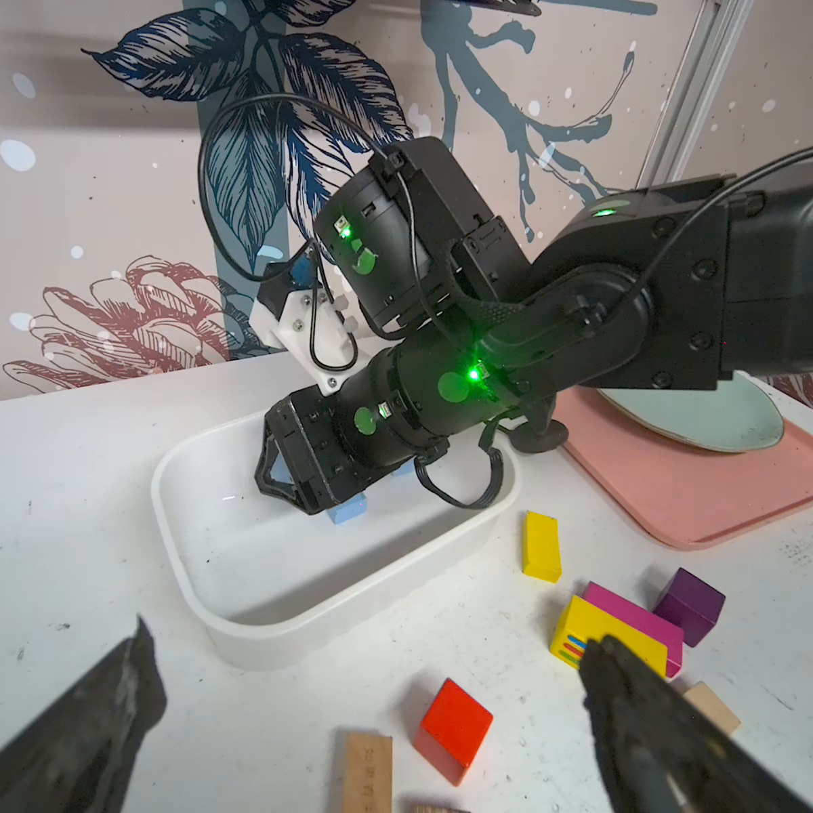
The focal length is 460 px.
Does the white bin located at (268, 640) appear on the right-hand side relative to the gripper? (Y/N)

N.

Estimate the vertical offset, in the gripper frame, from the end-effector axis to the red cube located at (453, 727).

Down by 16.1cm.

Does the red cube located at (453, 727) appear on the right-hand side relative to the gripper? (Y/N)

Y.

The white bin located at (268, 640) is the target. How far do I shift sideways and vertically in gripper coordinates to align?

Left by 5.0cm, down by 12.4cm.

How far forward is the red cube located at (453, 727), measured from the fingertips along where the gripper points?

Roughly 7.6cm.

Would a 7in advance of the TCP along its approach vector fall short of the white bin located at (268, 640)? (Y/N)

N.

